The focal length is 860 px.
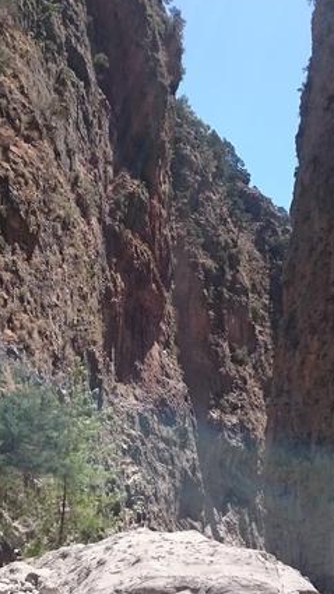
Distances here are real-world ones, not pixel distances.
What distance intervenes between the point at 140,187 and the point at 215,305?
52.7 ft

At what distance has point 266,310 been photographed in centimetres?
6872

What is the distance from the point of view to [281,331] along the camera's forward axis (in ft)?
130

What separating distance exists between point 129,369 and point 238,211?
1309 inches

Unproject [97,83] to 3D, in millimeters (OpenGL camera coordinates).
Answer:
(-3579, 10971, -44208)

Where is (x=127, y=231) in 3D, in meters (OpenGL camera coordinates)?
(-2.01, 3.38, -44.25)

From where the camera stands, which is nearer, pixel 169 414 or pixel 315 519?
pixel 315 519

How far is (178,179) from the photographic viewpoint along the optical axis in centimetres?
6238

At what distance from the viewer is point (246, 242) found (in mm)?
70378

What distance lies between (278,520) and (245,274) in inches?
1265

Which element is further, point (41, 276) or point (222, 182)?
point (222, 182)

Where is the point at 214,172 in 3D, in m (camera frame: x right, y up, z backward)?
(3.83, 10.00, -68.99)

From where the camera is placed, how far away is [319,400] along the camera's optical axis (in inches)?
1334

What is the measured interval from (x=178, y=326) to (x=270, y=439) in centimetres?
1795

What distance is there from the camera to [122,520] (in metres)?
30.9

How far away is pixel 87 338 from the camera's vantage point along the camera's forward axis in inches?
1378

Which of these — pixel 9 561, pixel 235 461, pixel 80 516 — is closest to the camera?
pixel 9 561

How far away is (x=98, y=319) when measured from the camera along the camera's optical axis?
37.6 meters

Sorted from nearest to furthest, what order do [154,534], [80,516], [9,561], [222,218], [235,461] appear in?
1. [154,534]
2. [9,561]
3. [80,516]
4. [235,461]
5. [222,218]

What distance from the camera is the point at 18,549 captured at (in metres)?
13.5

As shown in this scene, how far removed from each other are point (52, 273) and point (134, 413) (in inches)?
460

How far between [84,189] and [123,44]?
46.0ft

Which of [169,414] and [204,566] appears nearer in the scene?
[204,566]
